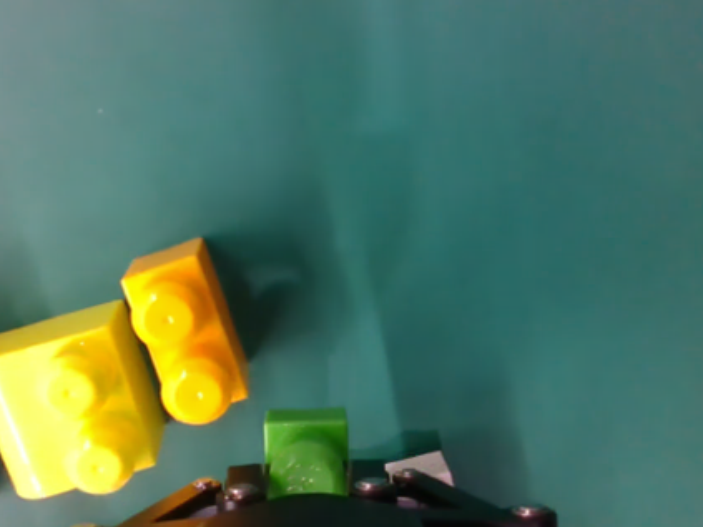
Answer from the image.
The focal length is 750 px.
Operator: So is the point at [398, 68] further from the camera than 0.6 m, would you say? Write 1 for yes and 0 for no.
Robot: 0
